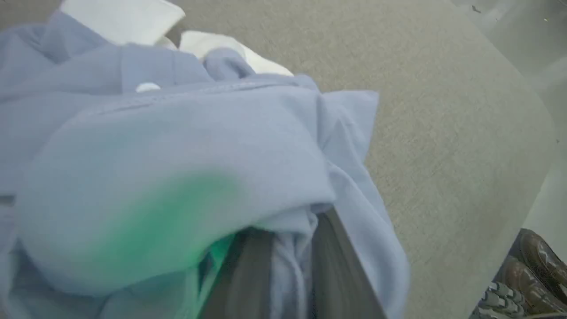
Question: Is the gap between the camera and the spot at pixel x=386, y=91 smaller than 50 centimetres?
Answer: yep

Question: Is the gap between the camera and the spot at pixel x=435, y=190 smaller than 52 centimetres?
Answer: yep

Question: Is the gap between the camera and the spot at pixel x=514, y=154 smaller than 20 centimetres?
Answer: nope

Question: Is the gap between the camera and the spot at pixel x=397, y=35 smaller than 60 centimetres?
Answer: yep

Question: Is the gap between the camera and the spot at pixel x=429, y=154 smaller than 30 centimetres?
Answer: yep

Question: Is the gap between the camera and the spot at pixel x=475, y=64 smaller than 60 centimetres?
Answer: yep

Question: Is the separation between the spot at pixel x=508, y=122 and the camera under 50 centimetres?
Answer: yep

